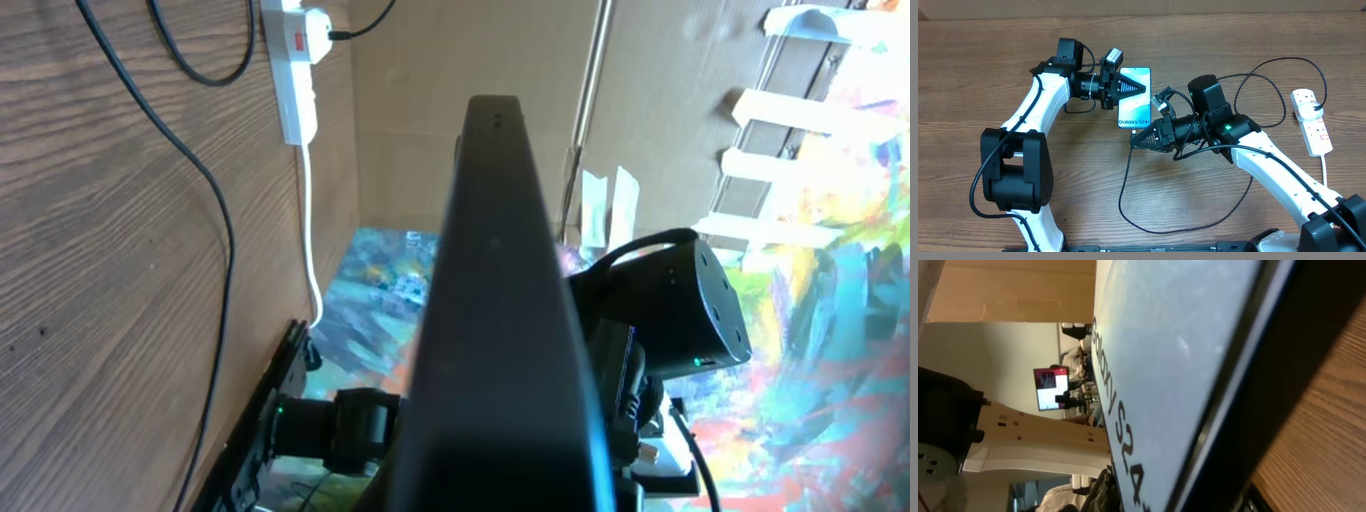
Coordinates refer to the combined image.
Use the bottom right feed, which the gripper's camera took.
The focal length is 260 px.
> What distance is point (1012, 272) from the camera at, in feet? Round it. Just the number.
2
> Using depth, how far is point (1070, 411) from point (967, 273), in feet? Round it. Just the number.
7
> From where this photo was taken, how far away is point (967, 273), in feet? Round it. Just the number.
2
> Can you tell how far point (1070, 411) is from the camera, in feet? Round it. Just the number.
8
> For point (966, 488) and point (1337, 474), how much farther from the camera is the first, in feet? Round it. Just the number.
12
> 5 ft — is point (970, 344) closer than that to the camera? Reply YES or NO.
NO
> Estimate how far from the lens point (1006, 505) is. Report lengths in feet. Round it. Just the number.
13
